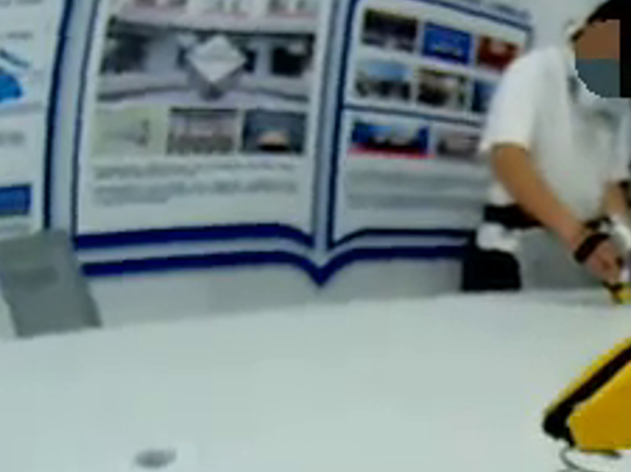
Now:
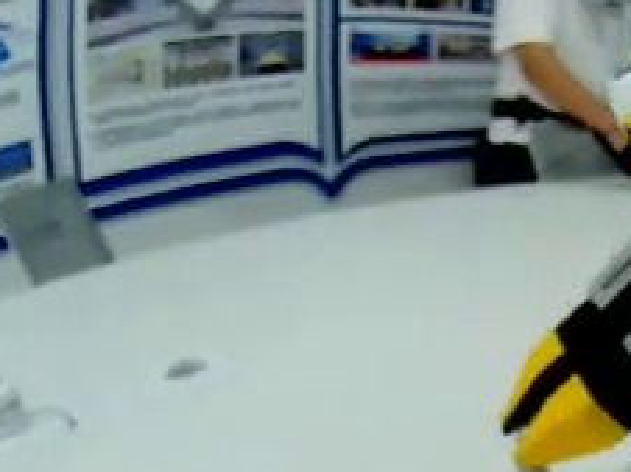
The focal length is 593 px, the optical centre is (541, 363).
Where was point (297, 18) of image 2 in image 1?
[302, 99]
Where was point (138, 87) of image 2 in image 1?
[141, 149]
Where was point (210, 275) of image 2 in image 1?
[191, 357]
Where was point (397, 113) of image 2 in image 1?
[391, 206]
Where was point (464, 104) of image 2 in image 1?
[457, 204]
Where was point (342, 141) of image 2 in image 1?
[334, 228]
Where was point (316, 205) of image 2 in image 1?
[304, 292]
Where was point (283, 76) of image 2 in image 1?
[283, 157]
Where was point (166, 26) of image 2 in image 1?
[175, 90]
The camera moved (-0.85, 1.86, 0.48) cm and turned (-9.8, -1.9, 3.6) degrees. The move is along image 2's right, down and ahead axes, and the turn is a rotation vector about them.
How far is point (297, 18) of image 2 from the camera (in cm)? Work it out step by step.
In image 1: (302, 99)
Lens distortion: too large to triangulate
Depth ≈ 181.7 cm
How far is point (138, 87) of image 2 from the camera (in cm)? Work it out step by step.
In image 1: (141, 149)
Lens distortion: too large to triangulate
Depth ≈ 151.5 cm
